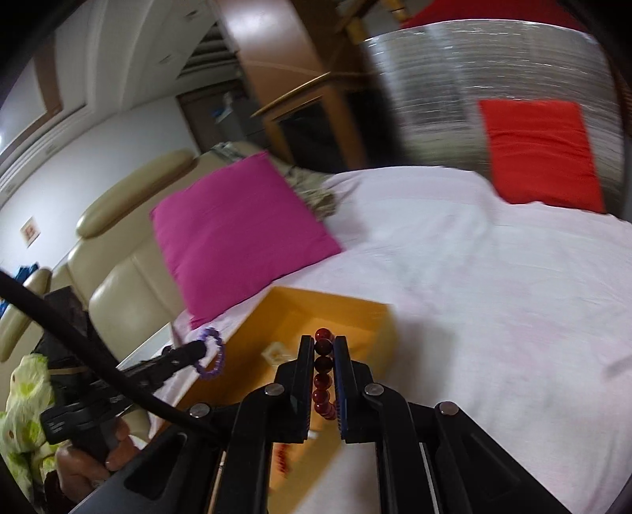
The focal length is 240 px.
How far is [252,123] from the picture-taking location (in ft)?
11.99

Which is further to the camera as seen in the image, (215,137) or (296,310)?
(215,137)

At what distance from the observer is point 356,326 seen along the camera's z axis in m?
0.32

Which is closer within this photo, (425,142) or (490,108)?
(490,108)

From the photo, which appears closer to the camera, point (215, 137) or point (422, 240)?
point (422, 240)

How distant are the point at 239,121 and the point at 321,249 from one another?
165.85 inches

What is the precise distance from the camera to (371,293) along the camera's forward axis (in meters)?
0.38

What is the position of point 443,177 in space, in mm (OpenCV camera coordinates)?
(306, -248, 508)

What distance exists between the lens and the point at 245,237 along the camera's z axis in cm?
49.3

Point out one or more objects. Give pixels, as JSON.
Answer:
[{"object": "red bracelet", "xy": [322, 380]}]

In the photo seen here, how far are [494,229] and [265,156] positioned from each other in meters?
0.61

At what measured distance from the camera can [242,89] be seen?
3.79m

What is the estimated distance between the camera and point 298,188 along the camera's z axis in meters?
0.71

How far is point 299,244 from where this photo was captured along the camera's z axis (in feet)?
1.70

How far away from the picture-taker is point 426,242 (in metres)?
0.44

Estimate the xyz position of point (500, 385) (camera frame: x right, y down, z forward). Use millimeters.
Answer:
(187, 111, 182)

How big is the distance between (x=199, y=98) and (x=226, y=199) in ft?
15.31

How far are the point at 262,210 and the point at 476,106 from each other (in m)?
0.81
